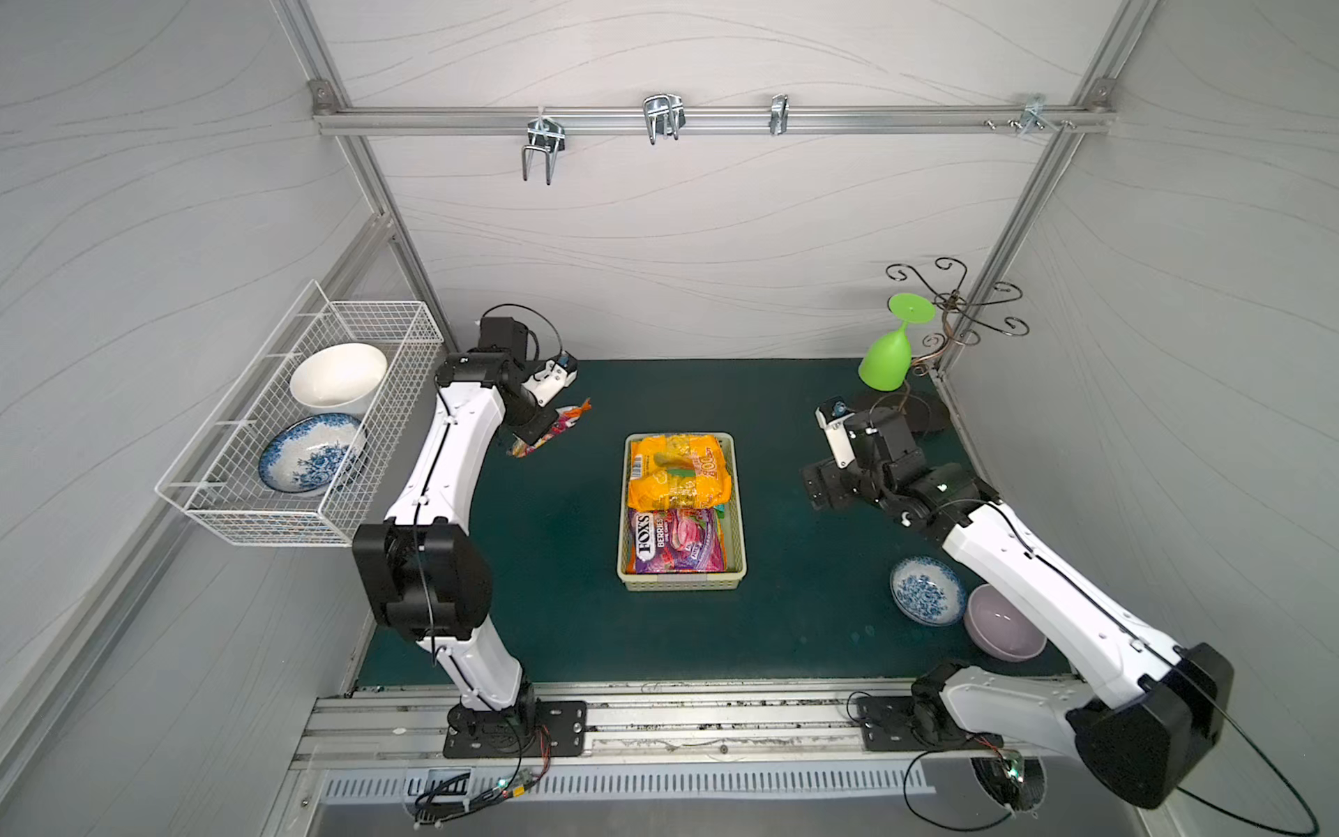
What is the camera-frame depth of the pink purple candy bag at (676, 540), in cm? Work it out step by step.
Edges: (676, 507), (676, 573)
Actual size: about 11.8 cm
Size in pixels = 573 - 507 = 66 px
Focal length: about 510 px
Depth = focal length * actual size / size in pixels = 510 * 11.8 / 66 = 91.2 cm
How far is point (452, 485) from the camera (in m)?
0.491
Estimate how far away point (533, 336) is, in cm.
73.2
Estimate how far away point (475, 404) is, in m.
0.563
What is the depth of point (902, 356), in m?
0.918
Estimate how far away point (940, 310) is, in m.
0.903
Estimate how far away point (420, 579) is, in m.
0.441
